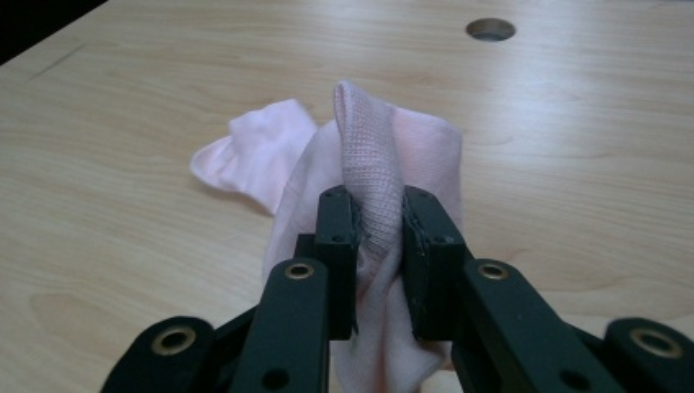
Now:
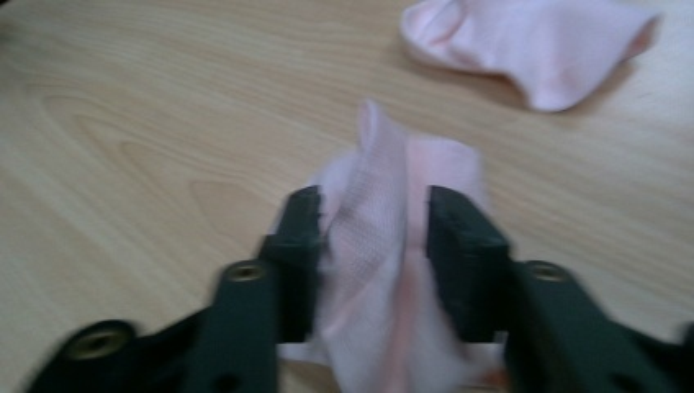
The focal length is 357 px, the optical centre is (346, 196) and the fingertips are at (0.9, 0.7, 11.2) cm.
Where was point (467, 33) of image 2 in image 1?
[232, 167]
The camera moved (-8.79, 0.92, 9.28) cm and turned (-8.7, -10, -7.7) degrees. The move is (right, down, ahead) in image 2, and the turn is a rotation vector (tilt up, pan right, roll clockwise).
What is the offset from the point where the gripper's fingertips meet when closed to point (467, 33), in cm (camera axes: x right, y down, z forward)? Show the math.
Match in image 1: (232, 167)
Lens distortion: small
Corrected for the turn = (232, 167) rotated by (8.7, 10, 7.7) degrees = (304, 103)
Parallax in x = 304 - 467 = -163 px
Pixels from centre = 304 - 346 = -42 px
Depth = (focal length · move right - pixels from centre · move ahead) / parallax = (357 · (-8.79) - (-42) · 9.28) / (-163) = (-3138.03 - (-389.76)) / (-163) = -2748.27 / (-163) = 16.9 cm
Right of the camera = (x - centre x) · depth / focal length = (467 - 346) · 16.9 / 357 = 5.7 cm
Down from the camera = (y - centre y) · depth / focal length = (33 - 196) · 16.9 / 357 = -7.7 cm
From the fingertips = (right, down, depth) - fingertips = (5.7, -7.7, 16.9) - (0.9, 0.7, 11.2) = (4.8, -8.4, 5.7) cm
Is that point where the fingertips would close? no
